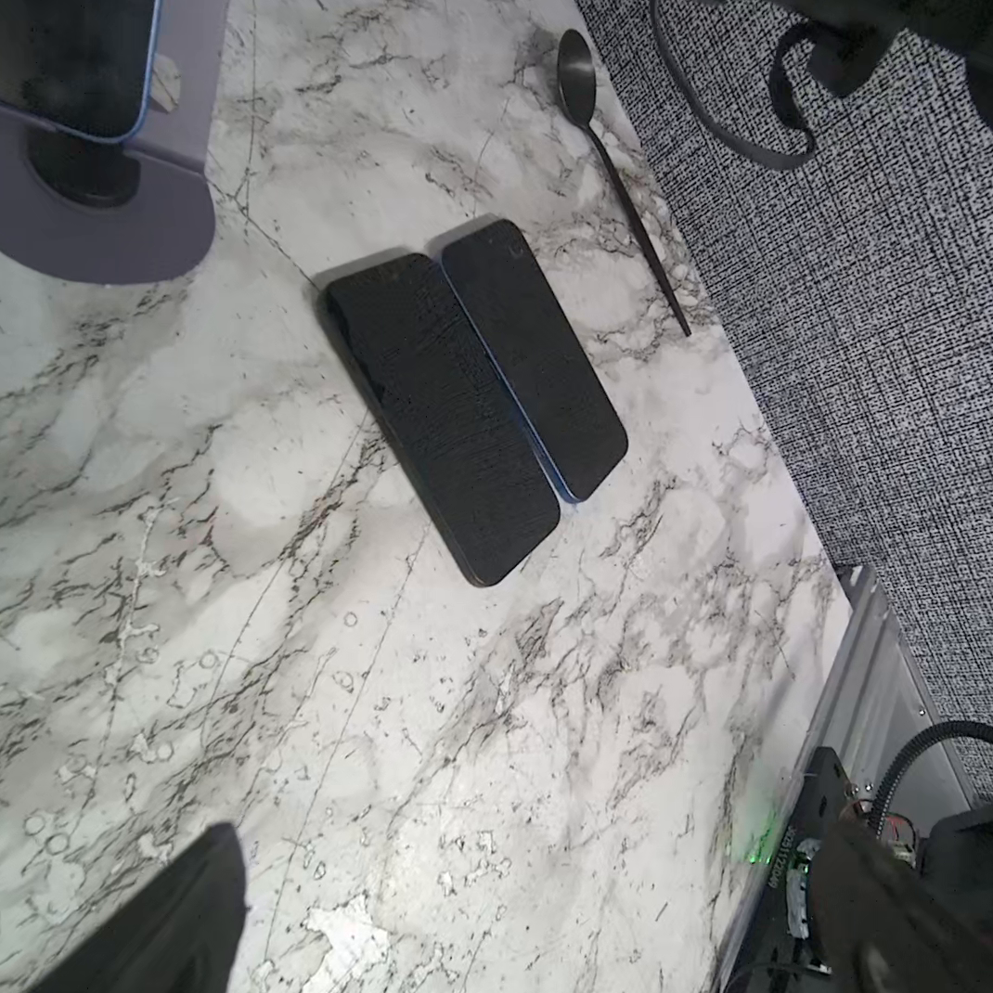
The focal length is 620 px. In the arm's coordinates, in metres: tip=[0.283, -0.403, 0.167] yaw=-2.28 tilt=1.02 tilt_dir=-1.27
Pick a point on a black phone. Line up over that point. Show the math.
Black phone: pixel (399, 323)
Going straight down, the gripper lands at: (209, 797)
Gap right in the picture ≈ 0.049 m
Gap up in the picture ≈ 0.187 m
Picture right, in the arm's axes = (cos(yaw), sin(yaw)) = (cos(-2.28), sin(-2.28)) = (-0.651, -0.759)
Picture up, in the arm's axes = (-sin(yaw), cos(yaw)) = (0.759, -0.651)
Move = gap right × picture right + gap up × picture up = 0.049 × (-0.651, -0.759) + 0.187 × (0.759, -0.651) = (0.110, -0.159) m
Target = tip + move = (0.283, -0.403) + (0.110, -0.159) = (0.393, -0.562) m
Length of the move = √(0.110² + (-0.159)²) = 0.193 m
Lined up to begin with (within 0.02 m)? 0.193 ≥ 0.02, so no
